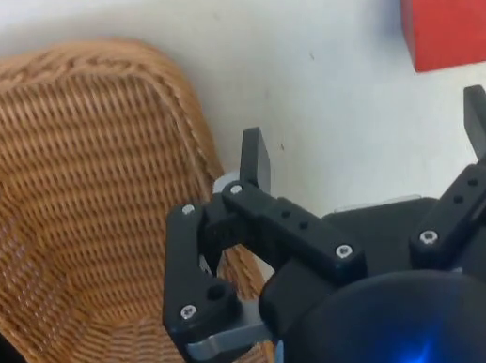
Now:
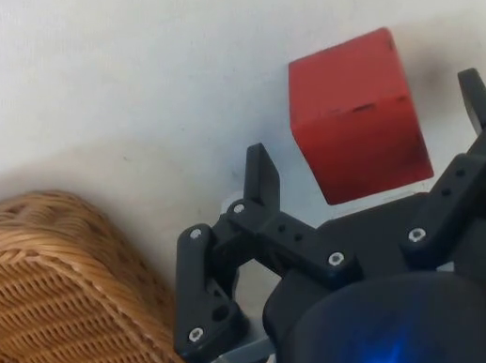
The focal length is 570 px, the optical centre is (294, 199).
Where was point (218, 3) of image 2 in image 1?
out of view
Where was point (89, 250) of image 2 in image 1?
[185, 85]
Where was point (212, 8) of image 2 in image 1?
out of view
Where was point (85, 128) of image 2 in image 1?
out of view
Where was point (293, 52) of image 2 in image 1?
out of view
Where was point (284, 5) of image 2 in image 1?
out of view
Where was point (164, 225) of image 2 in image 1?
[230, 99]
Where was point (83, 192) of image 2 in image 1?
[165, 48]
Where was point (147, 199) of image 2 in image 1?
[222, 66]
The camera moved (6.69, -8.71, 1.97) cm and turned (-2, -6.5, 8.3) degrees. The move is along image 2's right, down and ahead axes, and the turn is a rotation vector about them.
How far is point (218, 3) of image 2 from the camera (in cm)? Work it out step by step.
In image 1: out of view, so can't triangulate
Depth by eye ≈ 24.3 cm
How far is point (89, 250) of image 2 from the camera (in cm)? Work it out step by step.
In image 1: (185, 85)
Lens distortion: small
Without the rotation = (185, 85) rotated by (2, 6.5, -8.3) degrees = (234, 78)
Disparity in y = 78 - 250 = -172 px
Pixels from centre = 78 - 199 = -121 px
Depth = (focal length × move down - pixels from centre × move ahead) / disparity = (570 × (-8.71) - (-121) × 1.97) / (-172) = (-4964.7 - (-238.37)) / (-172) = -4726.33 / (-172) = 27.5 cm
